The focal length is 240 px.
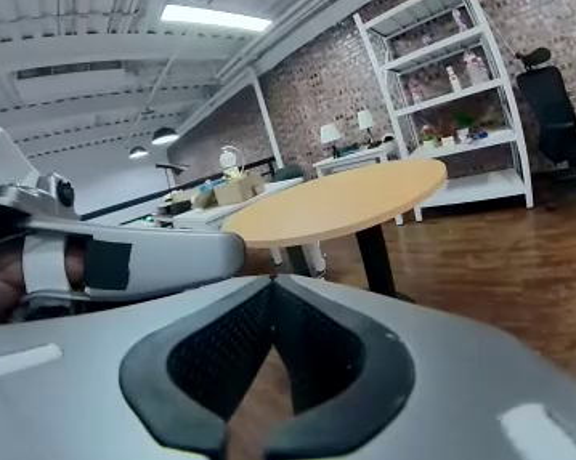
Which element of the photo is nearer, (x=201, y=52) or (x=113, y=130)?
(x=201, y=52)

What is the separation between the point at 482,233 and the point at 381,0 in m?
2.56

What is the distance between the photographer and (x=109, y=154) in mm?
4544

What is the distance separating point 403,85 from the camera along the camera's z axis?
214.9cm

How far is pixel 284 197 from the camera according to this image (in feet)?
4.28

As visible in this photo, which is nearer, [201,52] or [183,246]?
[183,246]

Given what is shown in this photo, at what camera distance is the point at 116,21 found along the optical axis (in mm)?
1586

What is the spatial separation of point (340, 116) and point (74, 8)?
3.32m

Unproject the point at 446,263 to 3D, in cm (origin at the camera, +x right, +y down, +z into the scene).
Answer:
(101.6, 26.6, 146.1)

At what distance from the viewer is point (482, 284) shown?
1161 mm

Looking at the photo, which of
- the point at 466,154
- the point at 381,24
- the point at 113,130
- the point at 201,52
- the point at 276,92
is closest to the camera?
the point at 381,24

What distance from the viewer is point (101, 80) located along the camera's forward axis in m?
2.13

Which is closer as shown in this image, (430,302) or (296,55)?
(430,302)

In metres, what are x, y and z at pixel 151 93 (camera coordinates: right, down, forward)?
(-2.205, -2.050, 3.028)

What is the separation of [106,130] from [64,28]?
3544 millimetres

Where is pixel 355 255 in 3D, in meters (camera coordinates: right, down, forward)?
(0.555, 0.224, 2.027)

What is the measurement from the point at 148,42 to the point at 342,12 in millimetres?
2519

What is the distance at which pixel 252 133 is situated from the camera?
409.4 cm

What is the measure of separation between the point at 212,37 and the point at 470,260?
3.96 meters

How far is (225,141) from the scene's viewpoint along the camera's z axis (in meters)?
4.75

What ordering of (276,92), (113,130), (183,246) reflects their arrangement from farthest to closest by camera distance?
1. (113,130)
2. (276,92)
3. (183,246)

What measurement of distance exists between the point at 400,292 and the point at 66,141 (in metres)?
6.35

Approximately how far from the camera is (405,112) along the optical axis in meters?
1.77
